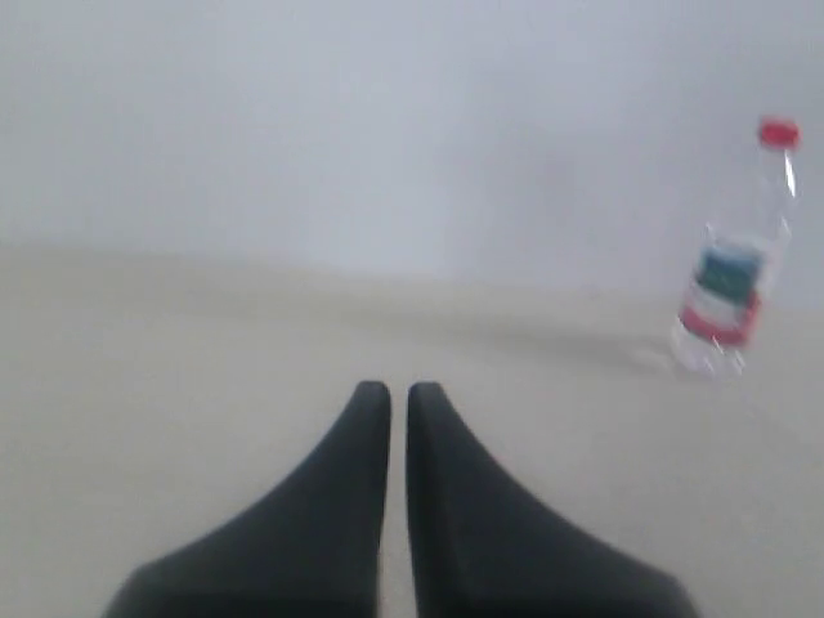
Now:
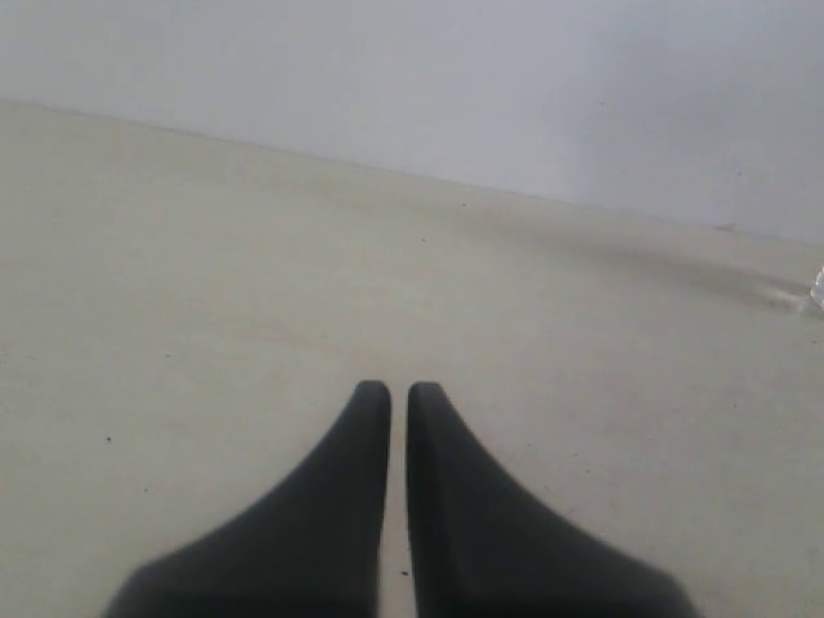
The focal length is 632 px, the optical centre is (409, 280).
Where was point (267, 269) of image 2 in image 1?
[132, 396]
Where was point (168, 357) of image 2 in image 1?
[18, 513]
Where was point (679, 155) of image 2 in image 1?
[534, 234]
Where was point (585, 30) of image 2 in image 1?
[433, 131]
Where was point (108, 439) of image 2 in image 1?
out of view
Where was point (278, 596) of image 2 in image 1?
on the gripper
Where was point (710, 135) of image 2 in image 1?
[557, 215]
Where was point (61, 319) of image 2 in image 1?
out of view
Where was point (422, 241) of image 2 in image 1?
[300, 343]
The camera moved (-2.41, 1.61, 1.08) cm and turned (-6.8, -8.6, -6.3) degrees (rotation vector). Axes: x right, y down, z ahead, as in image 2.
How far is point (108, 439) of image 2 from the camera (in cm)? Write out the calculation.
Same point in image 1: out of view, so can't triangulate
Depth by eye ≈ 32.0 cm
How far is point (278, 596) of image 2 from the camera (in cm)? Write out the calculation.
Same point in image 1: it moves with the camera, so can't triangulate
Depth by eye ≈ 5.0 cm
